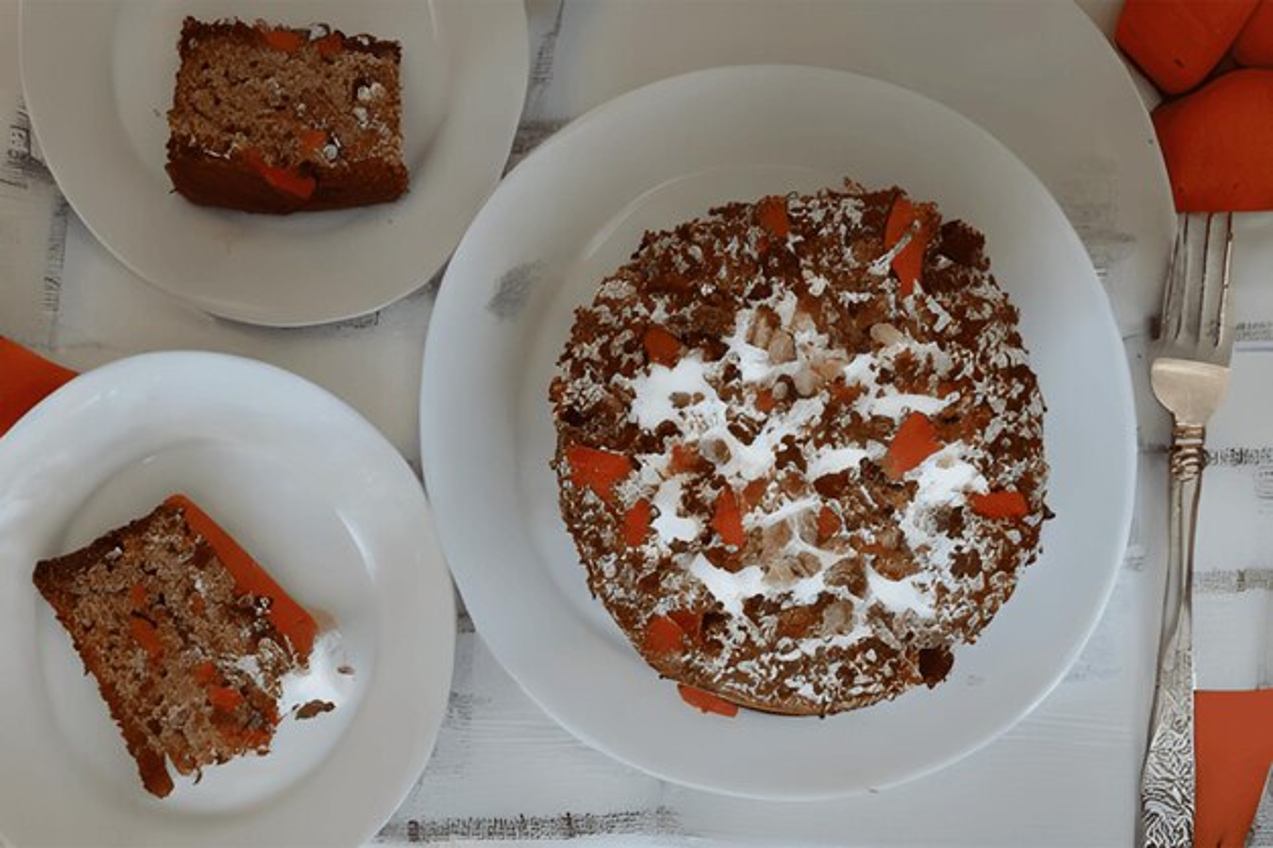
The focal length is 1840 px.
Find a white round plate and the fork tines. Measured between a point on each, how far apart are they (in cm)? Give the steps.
White round plate: pixel (519, 438), depth ~ 63.4 cm
Fork tines: pixel (1198, 281), depth ~ 63.0 cm
Gap across the image ~ 24.0 cm
Depth gap = 63.4 - 63.0 = 0.4 cm
Distance = sqrt(gap across the image**2 + depth gap**2) = sqrt(24.0**2 + 0.4**2) = 24.0 cm
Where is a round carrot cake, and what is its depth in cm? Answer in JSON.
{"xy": [802, 448], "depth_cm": 54.6}
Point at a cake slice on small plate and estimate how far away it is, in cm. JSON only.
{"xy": [179, 639], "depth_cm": 63.2}
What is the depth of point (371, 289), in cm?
62.7
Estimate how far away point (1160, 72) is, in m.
0.643
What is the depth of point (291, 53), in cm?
63.5
